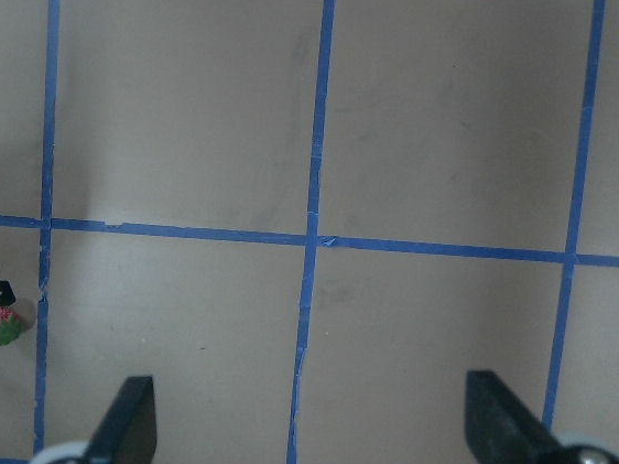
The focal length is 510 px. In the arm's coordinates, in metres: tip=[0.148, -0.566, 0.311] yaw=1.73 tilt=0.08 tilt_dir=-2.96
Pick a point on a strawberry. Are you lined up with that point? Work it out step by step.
Strawberry: pixel (0, 323)
Spot straight below the gripper: (286, 255)
Error right in the image ≈ -0.255 m
Error up in the image ≈ -0.051 m
Image right, in the arm's axes = (cos(yaw), sin(yaw)) = (cos(1.73), sin(1.73)) = (-0.159, 0.987)
Image up, in the arm's axes = (-sin(yaw), cos(yaw)) = (-0.987, -0.159)
Move = error right * image right + error up * image up = -0.255 * (-0.159, 0.987) + (-0.051) * (-0.987, -0.159) = (0.091, -0.244) m
New position = tip + move = (0.148, -0.566) + (0.091, -0.244) = (0.239, -0.810) m
Length of the move = sqrt(0.091^2 + (-0.244)^2) = 0.260 m
Lined up (within 0.02 m)? 0.260 >= 0.02, so no
